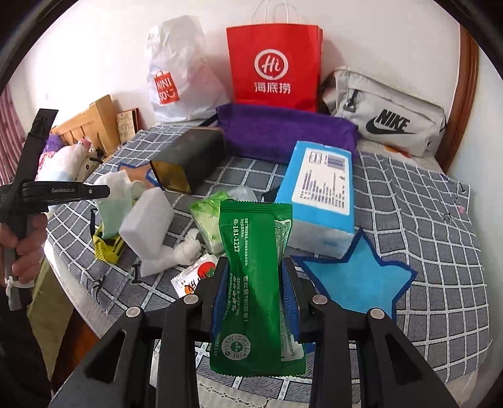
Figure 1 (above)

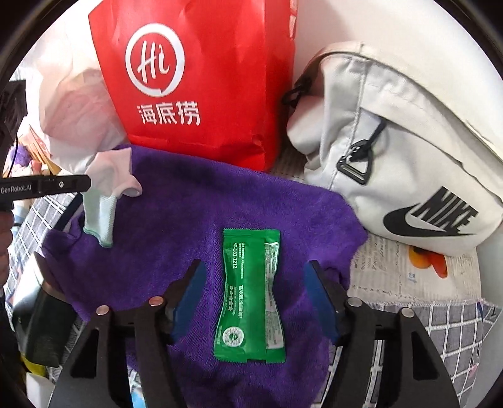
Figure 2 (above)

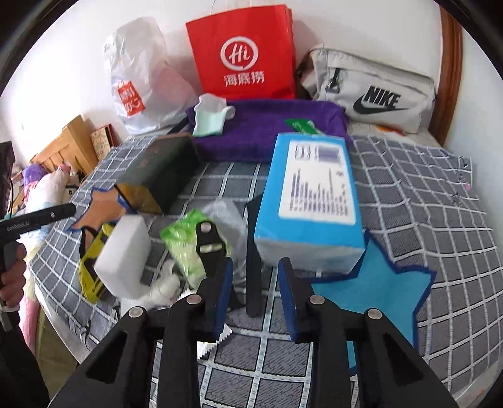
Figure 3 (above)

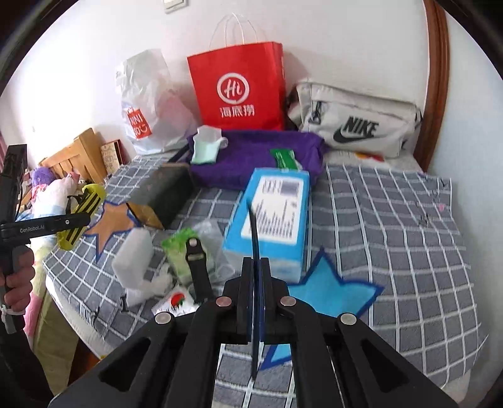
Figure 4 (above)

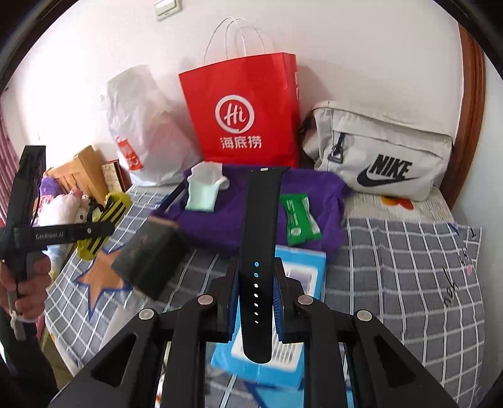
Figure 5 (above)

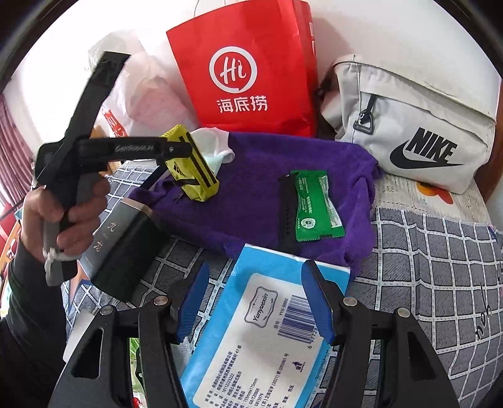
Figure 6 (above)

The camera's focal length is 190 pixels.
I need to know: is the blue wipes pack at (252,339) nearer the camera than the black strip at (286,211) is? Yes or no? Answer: Yes.
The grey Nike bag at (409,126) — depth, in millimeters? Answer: ~186 millimetres.
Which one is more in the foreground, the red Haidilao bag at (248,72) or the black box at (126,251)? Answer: The black box.
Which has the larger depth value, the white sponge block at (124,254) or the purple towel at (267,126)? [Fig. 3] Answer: The purple towel.
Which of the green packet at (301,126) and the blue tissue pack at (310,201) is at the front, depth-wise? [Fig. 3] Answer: The blue tissue pack.
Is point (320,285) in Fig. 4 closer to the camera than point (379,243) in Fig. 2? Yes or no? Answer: No.
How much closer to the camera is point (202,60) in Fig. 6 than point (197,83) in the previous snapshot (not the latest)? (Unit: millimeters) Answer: 82 millimetres.
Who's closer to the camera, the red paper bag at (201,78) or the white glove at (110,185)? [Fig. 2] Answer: The red paper bag.
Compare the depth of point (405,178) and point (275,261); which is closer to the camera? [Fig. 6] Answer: Point (275,261).
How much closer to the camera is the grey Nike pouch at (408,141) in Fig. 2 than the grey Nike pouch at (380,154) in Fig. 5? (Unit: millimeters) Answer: 184 millimetres.
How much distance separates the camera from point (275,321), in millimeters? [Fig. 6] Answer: ~114 millimetres.
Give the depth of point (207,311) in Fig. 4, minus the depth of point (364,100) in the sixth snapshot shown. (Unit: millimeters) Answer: -143 millimetres.
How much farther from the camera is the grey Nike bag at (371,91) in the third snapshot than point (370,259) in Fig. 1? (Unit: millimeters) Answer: 96 millimetres.
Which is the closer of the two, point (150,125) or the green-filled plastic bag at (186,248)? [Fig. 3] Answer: The green-filled plastic bag at (186,248).
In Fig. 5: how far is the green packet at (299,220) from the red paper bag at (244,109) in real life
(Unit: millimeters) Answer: ~236 millimetres.
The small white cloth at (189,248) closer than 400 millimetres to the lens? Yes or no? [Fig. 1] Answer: Yes.
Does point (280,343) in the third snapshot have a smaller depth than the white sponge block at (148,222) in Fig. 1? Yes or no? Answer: Yes.
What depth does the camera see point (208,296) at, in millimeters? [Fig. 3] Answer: ~80 millimetres.
